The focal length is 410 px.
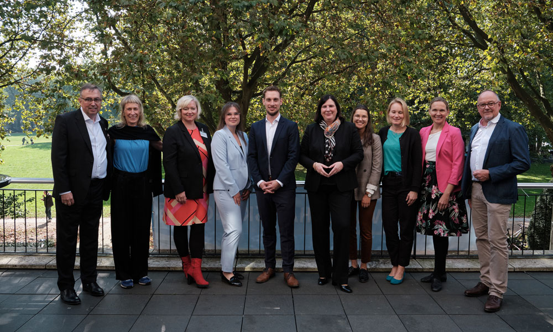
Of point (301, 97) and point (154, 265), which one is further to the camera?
point (301, 97)

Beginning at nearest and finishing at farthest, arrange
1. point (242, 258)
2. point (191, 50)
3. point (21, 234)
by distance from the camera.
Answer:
point (242, 258), point (191, 50), point (21, 234)

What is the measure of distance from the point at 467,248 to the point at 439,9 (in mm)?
5640

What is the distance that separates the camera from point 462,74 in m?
12.9

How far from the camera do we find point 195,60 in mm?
6914

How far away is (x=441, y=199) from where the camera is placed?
4.39 metres

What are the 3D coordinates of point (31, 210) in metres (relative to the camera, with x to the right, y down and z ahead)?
(-10.22, 1.85, 17.05)

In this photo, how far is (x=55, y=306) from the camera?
3.98 m

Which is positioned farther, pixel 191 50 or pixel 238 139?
pixel 191 50

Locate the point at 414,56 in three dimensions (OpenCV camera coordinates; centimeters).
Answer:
(251, -199, 745)

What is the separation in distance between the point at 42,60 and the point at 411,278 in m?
7.32

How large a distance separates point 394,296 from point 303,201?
263cm

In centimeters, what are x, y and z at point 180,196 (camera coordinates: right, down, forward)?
(-102, 33, 437)

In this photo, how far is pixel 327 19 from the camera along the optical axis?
9.21 m

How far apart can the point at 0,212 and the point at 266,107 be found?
11485 mm

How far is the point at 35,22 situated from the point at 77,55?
1005mm

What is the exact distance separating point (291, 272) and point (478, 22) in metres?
12.3

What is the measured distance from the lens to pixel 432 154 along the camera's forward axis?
4453mm

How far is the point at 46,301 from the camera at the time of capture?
13.4 ft

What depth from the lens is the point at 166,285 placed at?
180 inches

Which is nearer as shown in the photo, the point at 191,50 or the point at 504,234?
the point at 504,234

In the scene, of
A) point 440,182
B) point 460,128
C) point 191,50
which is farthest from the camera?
point 460,128

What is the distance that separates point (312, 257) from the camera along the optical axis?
17.8 feet
